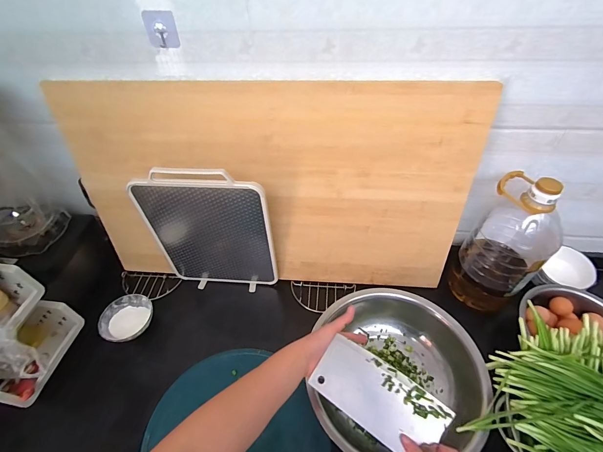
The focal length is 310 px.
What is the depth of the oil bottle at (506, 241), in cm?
68.1
